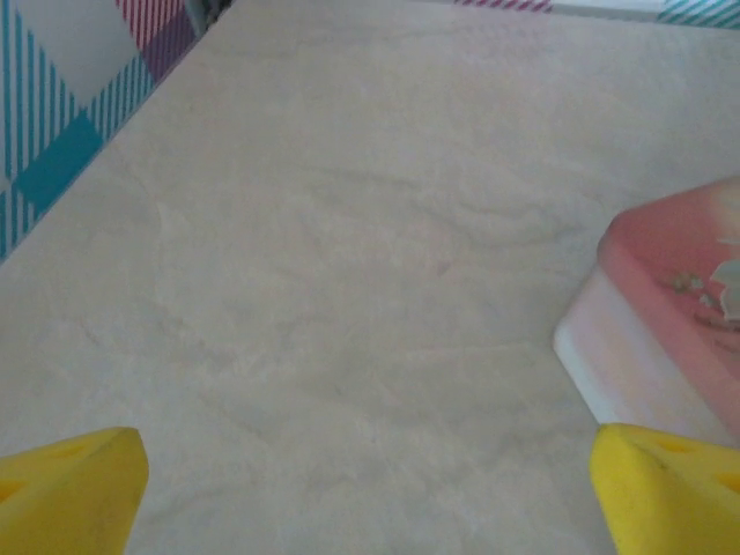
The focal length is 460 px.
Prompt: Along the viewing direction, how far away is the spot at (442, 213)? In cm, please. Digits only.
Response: 27.3

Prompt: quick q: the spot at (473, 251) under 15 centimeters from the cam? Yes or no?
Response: No.

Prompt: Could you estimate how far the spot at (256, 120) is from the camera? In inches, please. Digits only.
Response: 13.1

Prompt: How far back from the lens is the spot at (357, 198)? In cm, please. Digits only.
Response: 28.4

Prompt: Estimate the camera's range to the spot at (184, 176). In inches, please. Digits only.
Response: 12.0

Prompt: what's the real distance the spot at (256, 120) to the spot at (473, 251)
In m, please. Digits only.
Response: 0.189

